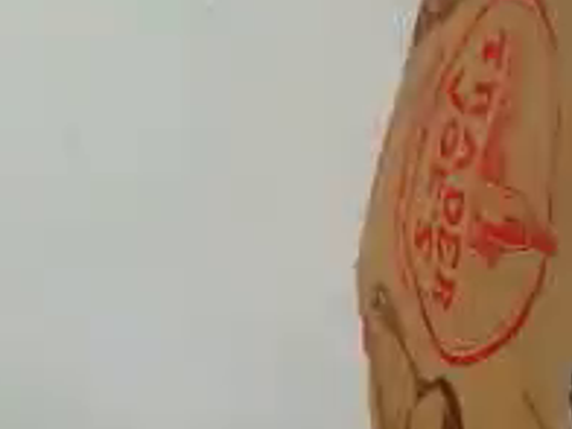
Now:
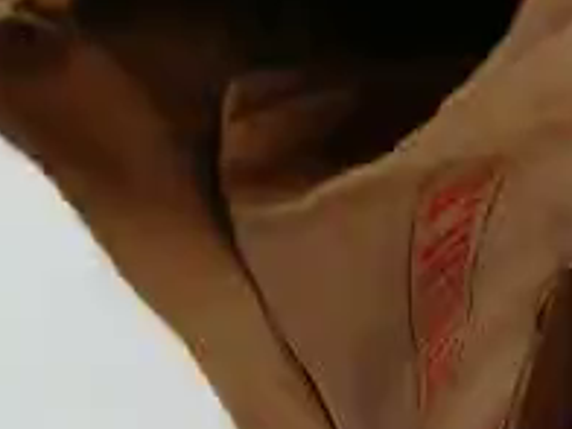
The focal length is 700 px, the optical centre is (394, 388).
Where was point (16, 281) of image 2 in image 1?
[117, 177]
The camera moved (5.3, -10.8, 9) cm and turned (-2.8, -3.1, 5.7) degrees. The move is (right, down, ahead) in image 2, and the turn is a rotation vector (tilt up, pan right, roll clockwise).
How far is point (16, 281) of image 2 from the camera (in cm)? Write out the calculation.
Same point in image 1: (117, 177)
Lens distortion: small
Corrected for the turn = (117, 177) rotated by (2.8, 3.1, -5.7) degrees = (135, 171)
Shift in x = 135 - 16 = 119 px
Pixels from centre = 135 - 394 = -259 px
Depth = (focal length · move right - pixels from centre · move ahead) / shift = (700 · 5.3 - (-259) · 9) / 119 = (3710 - (-2331)) / 119 = 6041 / 119 = 50.8 cm
